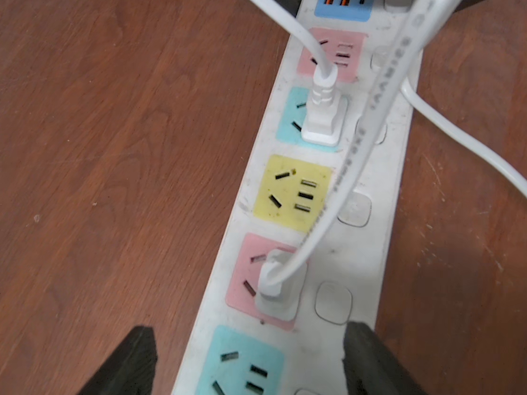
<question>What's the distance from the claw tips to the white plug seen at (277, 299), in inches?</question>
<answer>Around 2.3 inches to the white plug seen at (277, 299).</answer>
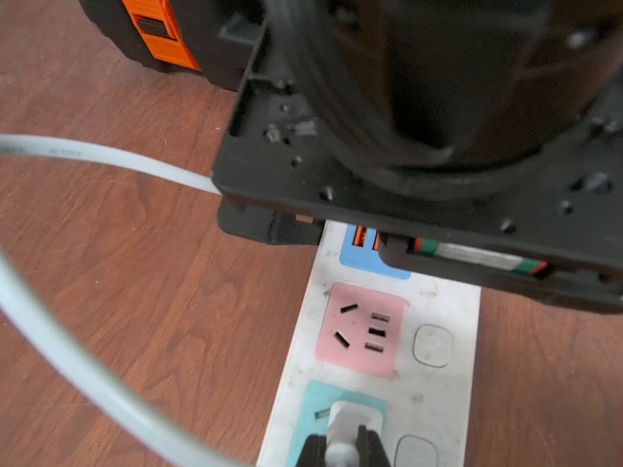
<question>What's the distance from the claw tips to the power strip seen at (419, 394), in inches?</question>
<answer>Around 1.8 inches to the power strip seen at (419, 394).</answer>
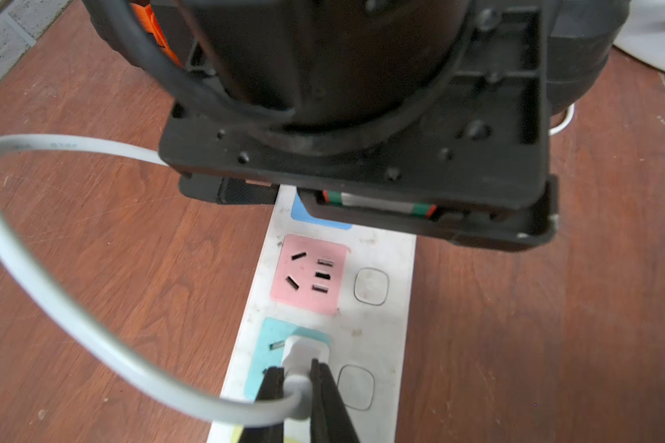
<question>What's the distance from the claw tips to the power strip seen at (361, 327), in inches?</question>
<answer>Around 1.6 inches to the power strip seen at (361, 327).</answer>
